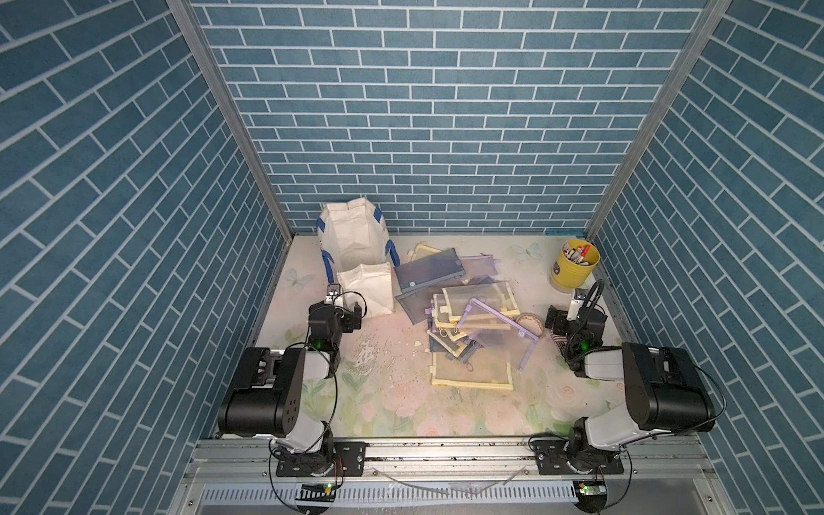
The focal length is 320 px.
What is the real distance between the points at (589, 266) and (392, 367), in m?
0.66
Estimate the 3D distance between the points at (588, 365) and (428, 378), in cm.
40.9
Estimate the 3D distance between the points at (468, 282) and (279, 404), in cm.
71.6
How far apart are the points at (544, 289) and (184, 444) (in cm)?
108.0
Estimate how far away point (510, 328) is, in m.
0.94
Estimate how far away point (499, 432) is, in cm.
79.4
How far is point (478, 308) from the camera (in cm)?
95.2
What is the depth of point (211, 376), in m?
0.82
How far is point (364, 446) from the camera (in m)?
0.77
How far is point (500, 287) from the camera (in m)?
1.01
